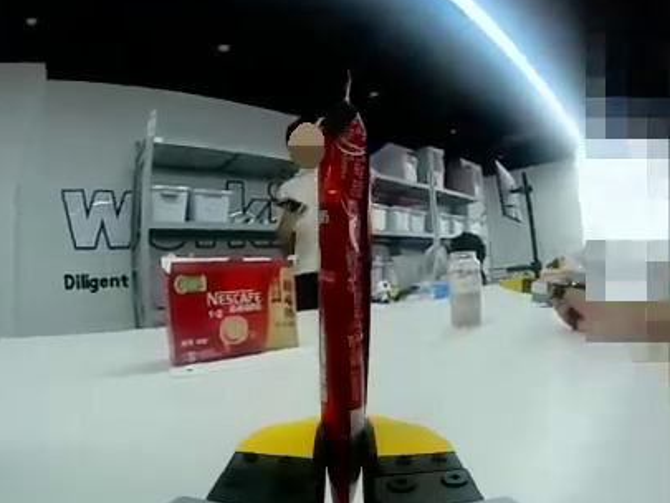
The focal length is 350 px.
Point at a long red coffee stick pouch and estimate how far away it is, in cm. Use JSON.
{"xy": [343, 167], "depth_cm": 9.1}
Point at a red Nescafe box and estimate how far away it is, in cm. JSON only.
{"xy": [232, 308], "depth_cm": 56.8}
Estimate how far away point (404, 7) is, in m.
2.105
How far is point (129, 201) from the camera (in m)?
2.275
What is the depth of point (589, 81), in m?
2.855
